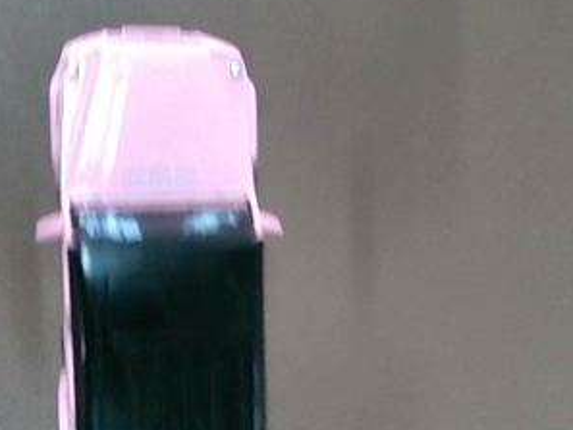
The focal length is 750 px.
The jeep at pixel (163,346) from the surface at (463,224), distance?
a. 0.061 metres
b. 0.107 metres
b.
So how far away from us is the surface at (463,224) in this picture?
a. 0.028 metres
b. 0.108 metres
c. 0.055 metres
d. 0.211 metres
d.
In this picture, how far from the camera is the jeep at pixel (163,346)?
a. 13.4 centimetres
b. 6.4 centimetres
a.
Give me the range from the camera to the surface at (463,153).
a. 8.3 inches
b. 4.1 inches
a.
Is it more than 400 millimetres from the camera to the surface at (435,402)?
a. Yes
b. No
b.
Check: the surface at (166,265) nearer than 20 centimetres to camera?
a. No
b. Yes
b.
